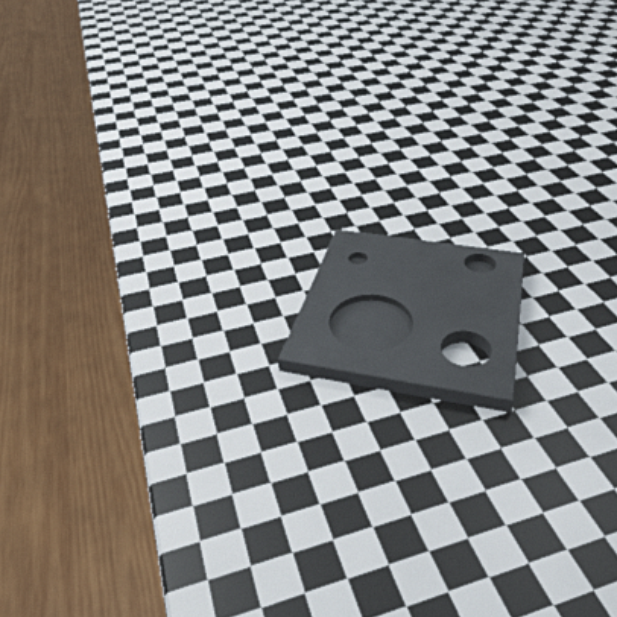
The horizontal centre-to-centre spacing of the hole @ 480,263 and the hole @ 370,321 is 0.082 meters.
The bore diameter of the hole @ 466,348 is 0.026 meters.
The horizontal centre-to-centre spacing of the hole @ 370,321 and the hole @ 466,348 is 0.052 meters.
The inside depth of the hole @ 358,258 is 0.004 meters.
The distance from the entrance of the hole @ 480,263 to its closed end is 0.006 meters.
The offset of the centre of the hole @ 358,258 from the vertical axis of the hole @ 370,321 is 0.057 meters.
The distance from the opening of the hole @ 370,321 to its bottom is 0.004 meters.
